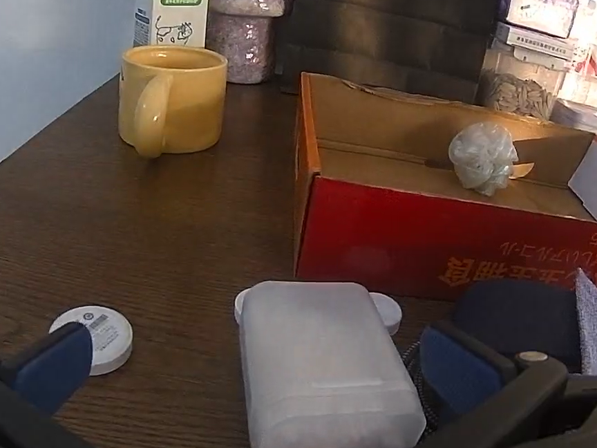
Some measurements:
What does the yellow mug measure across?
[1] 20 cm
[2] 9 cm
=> [2] 9 cm
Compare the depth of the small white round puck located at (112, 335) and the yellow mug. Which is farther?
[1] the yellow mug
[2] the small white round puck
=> [1] the yellow mug
